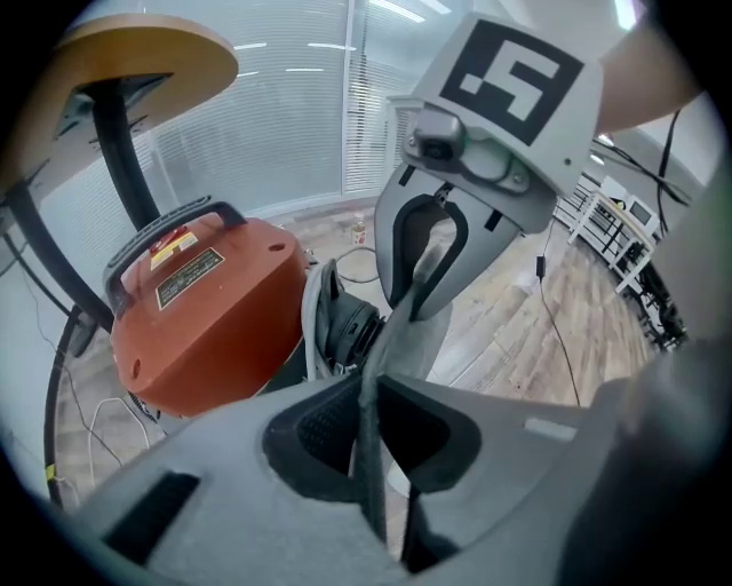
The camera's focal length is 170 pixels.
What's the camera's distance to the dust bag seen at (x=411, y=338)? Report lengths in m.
0.141m
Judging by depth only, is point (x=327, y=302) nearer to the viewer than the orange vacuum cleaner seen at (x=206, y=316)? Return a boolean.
false
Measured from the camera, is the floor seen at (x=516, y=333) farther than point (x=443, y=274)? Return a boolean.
true
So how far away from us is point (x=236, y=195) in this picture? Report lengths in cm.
82.0cm
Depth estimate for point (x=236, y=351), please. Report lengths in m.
0.083m
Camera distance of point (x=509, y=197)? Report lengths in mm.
75mm
